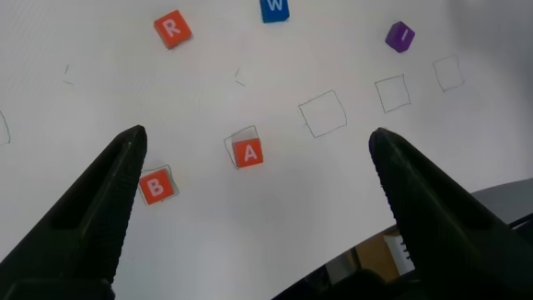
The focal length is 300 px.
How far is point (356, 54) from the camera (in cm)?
40.2
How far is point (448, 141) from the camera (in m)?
0.448
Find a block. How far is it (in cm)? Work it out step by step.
Position in the image: (171, 28)
Edges: (165, 16), (180, 41)
Apparent span = √((180 - 165)² + (41 - 16)²) = 29 px
True span ≈ 3.0 cm
Distance from the camera = focal length × true span / apparent span = 300 × 3.0 / 29 = 31.0 cm
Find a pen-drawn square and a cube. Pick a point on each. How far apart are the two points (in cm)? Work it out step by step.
Pen-drawn square: at (323, 110), depth ≈ 38.8 cm
Cube: at (400, 34), depth ≈ 40.3 cm
Gap in the image plane ≈ 15.4 cm
Depth gap = 40.3 - 38.8 = 1.5 cm
Distance = √(gap in the image plane² + depth gap²) = √(15.4² + 1.5²) = 15.5 cm
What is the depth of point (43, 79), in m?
0.300
